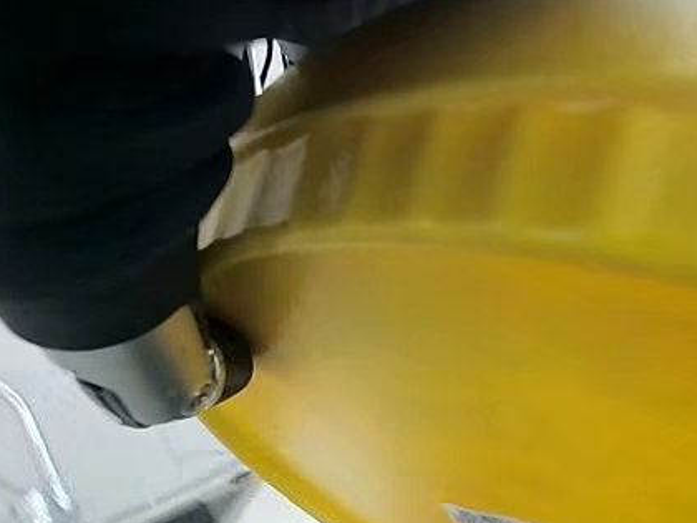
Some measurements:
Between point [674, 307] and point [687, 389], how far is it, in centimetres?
~2.1 centimetres
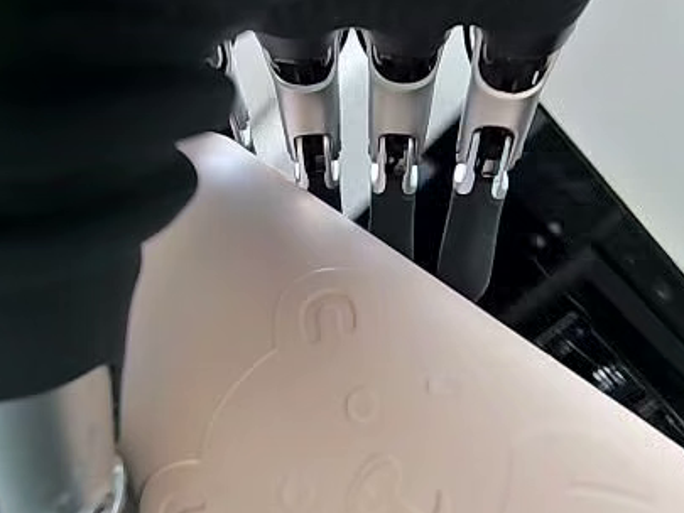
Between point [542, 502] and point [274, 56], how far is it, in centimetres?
~9.7 centimetres
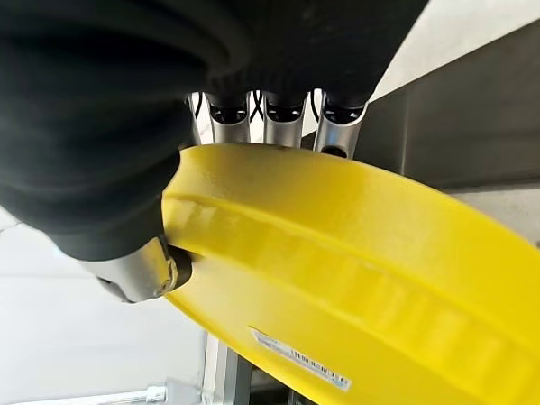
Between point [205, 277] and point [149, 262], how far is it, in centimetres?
~4.2 centimetres
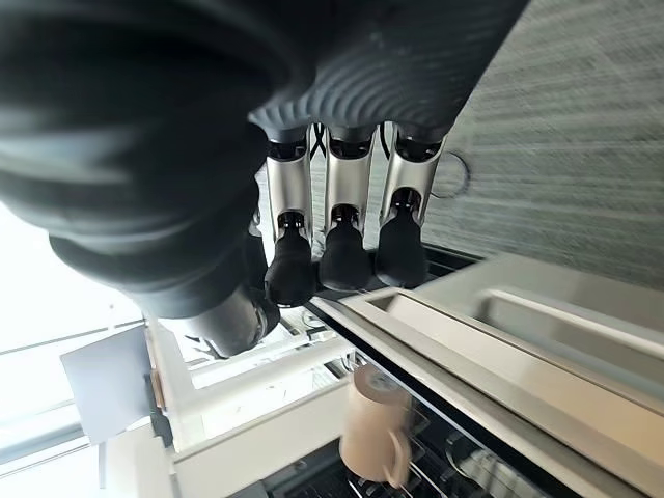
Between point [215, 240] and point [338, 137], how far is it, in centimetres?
~6.9 centimetres
